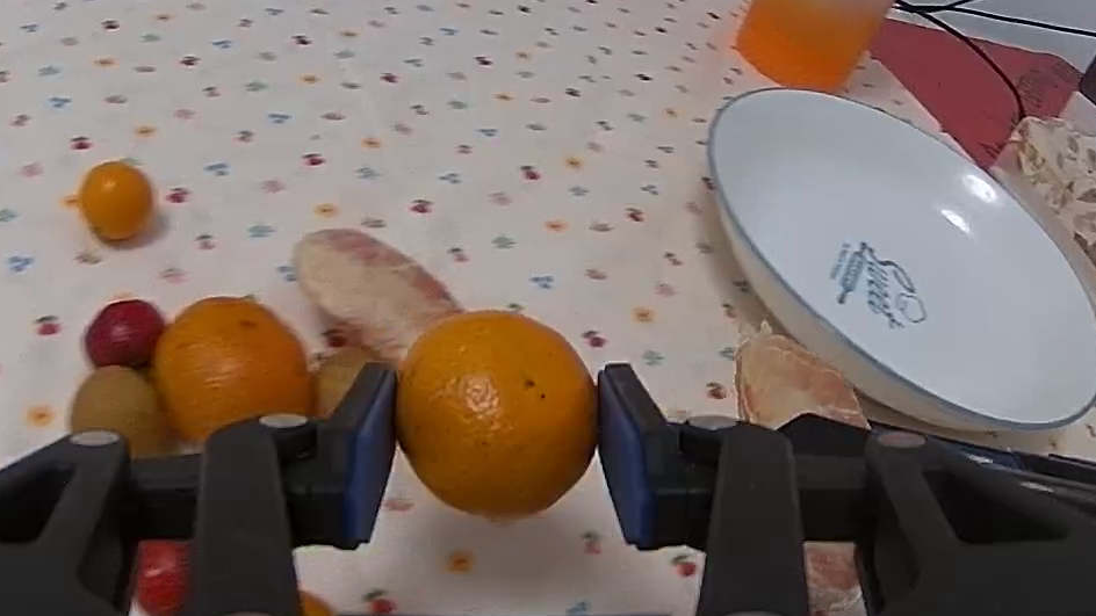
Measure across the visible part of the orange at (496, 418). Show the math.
True size ≈ 3.6 cm
Opposite edges: (496, 311), (496, 516)
Size in pixels = 516 − 311 = 205 px
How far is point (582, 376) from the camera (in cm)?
14.9
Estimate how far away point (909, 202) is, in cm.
40.7
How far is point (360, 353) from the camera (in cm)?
23.4
